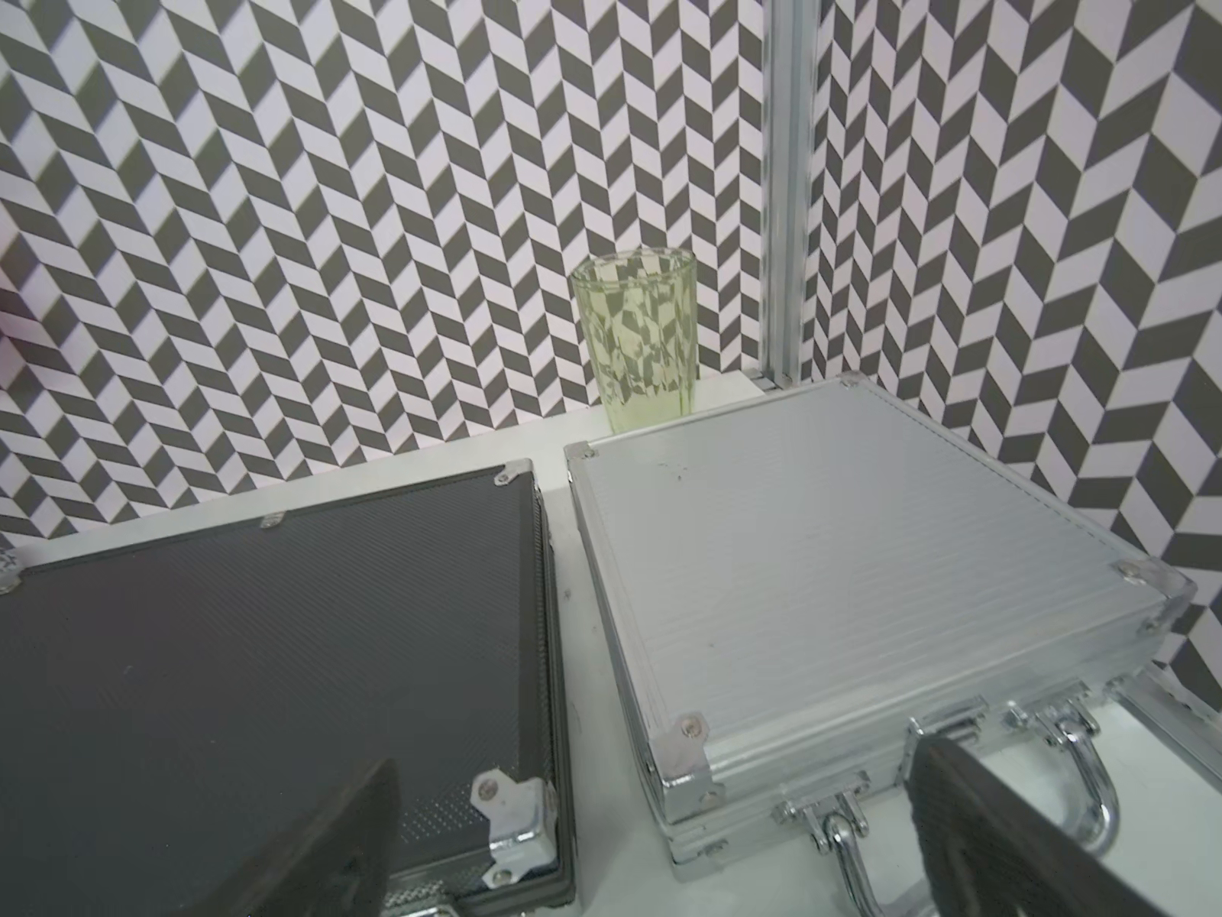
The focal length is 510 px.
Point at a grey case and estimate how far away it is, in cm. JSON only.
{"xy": [852, 594], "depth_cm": 20.8}
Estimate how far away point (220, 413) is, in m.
0.483
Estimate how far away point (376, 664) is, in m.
0.228
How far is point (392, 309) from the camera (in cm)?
46.7
